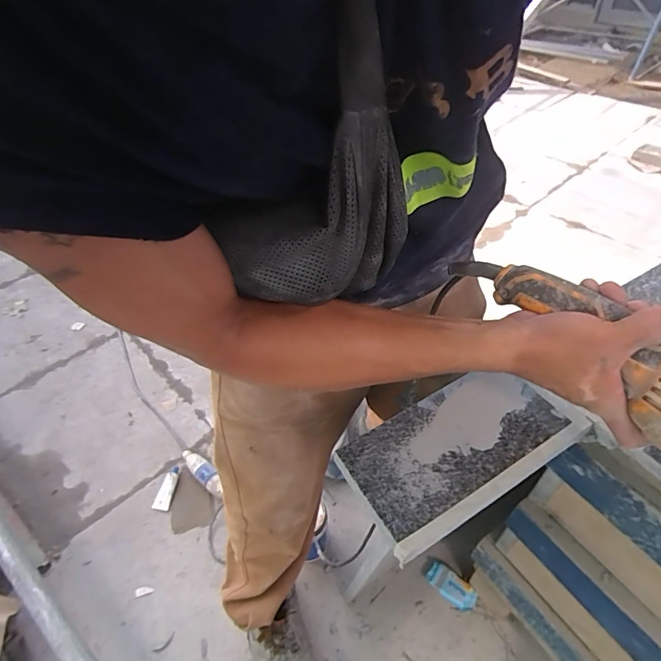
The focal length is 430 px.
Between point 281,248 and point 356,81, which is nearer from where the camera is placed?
point 356,81

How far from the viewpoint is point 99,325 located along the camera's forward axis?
1521mm

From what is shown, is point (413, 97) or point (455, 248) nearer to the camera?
point (413, 97)

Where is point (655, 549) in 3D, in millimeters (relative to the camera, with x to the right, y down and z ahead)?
(344, 233, 452)

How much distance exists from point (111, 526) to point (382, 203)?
111.9cm

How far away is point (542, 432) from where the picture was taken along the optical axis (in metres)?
0.37

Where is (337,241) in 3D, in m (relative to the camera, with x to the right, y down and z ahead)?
(0.004, -0.058, 0.278)

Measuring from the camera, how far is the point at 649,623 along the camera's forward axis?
0.52 meters

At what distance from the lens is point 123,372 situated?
1.34 m

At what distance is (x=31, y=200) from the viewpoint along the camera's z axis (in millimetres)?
191

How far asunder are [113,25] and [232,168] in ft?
0.28

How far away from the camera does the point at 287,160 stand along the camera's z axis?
245 mm

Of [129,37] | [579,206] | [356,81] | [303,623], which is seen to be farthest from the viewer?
[579,206]

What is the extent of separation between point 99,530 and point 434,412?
3.345ft

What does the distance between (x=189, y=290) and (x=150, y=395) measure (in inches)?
44.47

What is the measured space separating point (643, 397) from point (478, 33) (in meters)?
0.25

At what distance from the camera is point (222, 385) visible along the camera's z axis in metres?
0.52

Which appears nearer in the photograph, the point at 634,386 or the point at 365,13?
the point at 365,13

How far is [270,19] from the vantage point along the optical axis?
0.18 metres

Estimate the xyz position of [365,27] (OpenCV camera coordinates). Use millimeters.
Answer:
(16, -137, 192)

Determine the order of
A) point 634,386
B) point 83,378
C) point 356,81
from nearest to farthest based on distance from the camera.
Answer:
1. point 356,81
2. point 634,386
3. point 83,378

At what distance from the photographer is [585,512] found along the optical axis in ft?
1.85

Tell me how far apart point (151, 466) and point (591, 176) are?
2.39 metres
